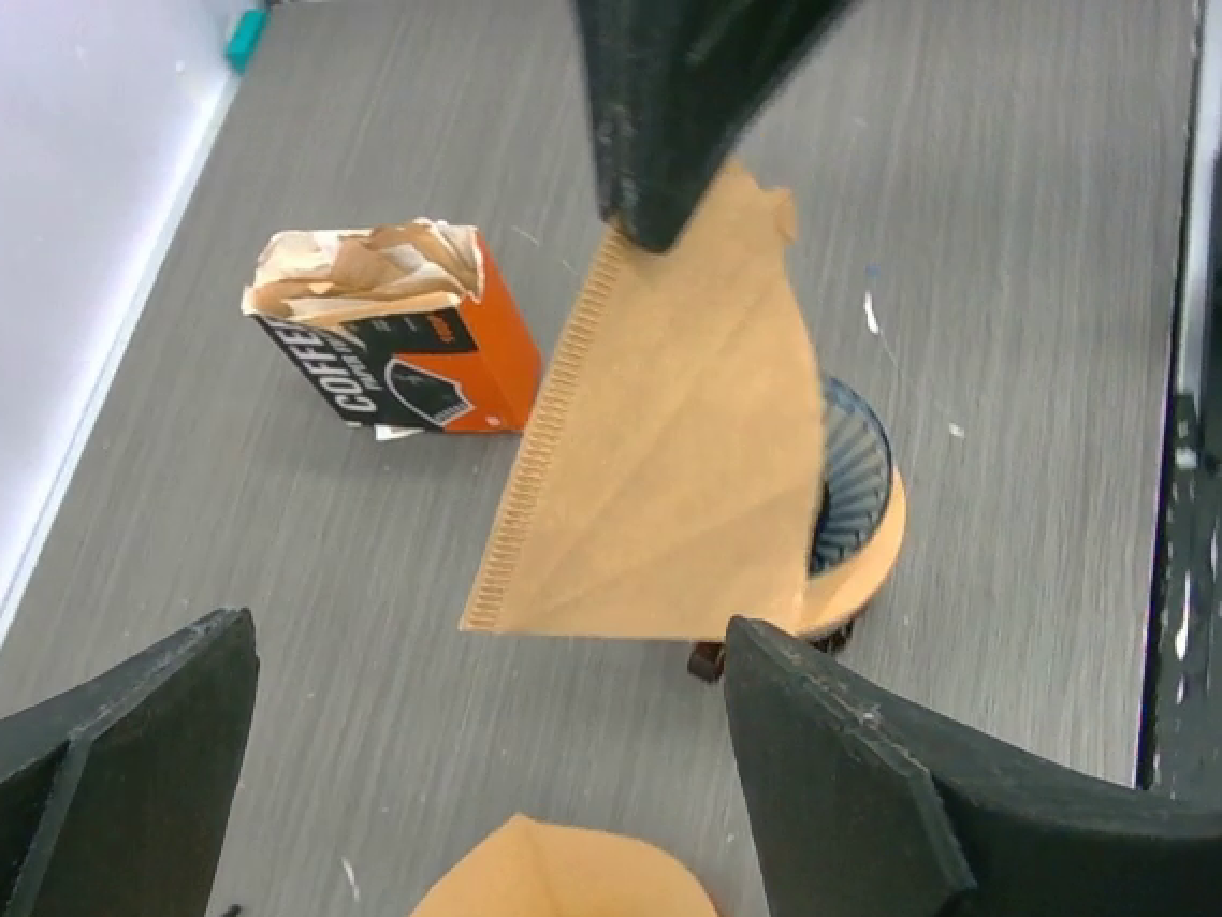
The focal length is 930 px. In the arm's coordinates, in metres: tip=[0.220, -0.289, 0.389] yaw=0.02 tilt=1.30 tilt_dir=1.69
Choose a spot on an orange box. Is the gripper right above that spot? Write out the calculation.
Orange box: at (385, 310)
Going straight down, the gripper lands at: (747, 833)
Offset right in the image ~ -0.146 m
Offset up in the image ~ 0.260 m
Image right, in the arm's axes = (cos(yaw), sin(yaw)) = (cos(0.02), sin(0.02)) = (1.000, 0.020)
Image up, in the arm's axes = (-sin(yaw), cos(yaw)) = (-0.020, 1.000)
Move = offset right * image right + offset up * image up = -0.146 * (1.000, 0.020) + 0.260 * (-0.020, 1.000) = (-0.151, 0.257) m
Goal = tip + move = (0.220, -0.289) + (-0.151, 0.257) = (0.069, -0.032) m
Distance to move = sqrt((-0.151)**2 + 0.257**2) = 0.298 m
Lined up (within 0.02 m)? 0.298 >= 0.02, so no
